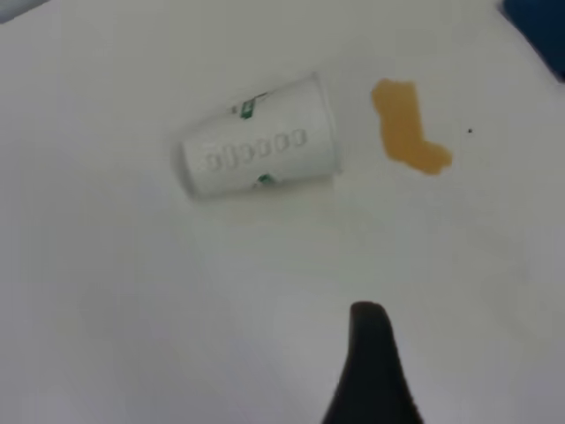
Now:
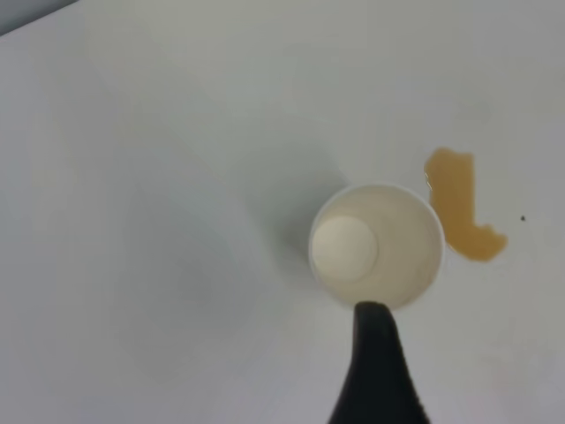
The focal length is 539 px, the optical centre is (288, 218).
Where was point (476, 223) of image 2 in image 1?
[425, 140]
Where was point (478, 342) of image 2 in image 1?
[443, 245]
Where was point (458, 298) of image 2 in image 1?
[418, 207]
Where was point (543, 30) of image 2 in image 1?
out of view
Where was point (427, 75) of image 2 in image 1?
[363, 20]
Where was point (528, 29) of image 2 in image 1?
out of view
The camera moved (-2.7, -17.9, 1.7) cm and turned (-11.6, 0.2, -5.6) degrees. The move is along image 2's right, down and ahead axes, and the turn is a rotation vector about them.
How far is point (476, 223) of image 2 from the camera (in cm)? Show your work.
In image 1: (425, 140)
Lens distortion: small
Corrected for the turn = (425, 140) rotated by (11.6, -0.2, 5.6) degrees = (442, 39)
Parallax in y = 39 - 223 = -184 px
Pixels from centre = 39 - 218 = -179 px
Depth = (focal length * move down - pixels from centre * move ahead) / parallax = (539 * (-17.9) - (-179) * 1.7) / (-184) = (-9648.1 - (-304.3)) / (-184) = -9343.8 / (-184) = 50.8 cm
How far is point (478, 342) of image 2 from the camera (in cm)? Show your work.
In image 1: (443, 245)
Lens distortion: small
Corrected for the turn = (443, 245) rotated by (11.6, -0.2, 5.6) degrees = (444, 151)
Parallax in y = 151 - 342 = -191 px
Pixels from centre = 151 - 218 = -67 px
Depth = (focal length * move down - pixels from centre * move ahead) / parallax = (539 * (-17.9) - (-67) * 1.7) / (-191) = (-9648.1 - (-113.9)) / (-191) = -9534.2 / (-191) = 49.9 cm
